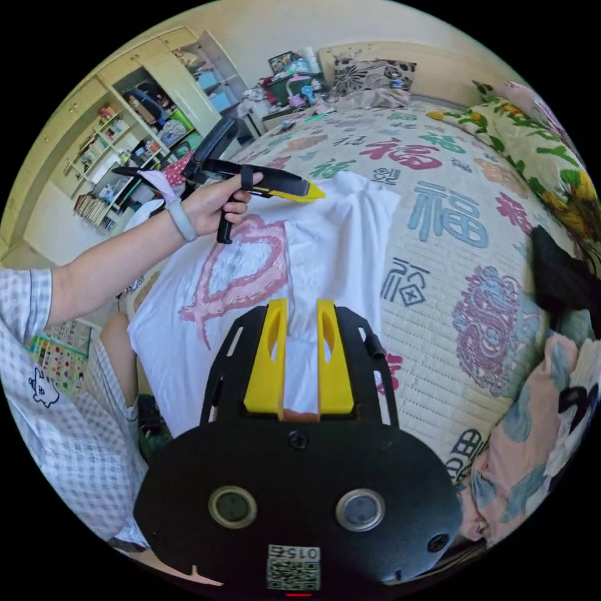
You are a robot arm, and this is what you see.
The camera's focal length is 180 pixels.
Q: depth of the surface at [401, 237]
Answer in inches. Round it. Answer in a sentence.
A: In this image, the depth of the surface at [401, 237] is roughly 9 in.
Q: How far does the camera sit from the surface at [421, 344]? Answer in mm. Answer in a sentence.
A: The surface at [421, 344] sits 164 mm from the camera.
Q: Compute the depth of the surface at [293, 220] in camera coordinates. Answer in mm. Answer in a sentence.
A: The surface at [293, 220] has a depth from the camera of 289 mm.
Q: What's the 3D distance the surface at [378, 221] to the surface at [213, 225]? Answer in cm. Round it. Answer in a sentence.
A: The distance separating the surface at [378, 221] and the surface at [213, 225] is roughly 25 cm.
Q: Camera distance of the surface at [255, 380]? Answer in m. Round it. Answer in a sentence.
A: The surface at [255, 380] sits 0.07 m from the camera.
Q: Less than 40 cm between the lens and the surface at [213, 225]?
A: Yes.
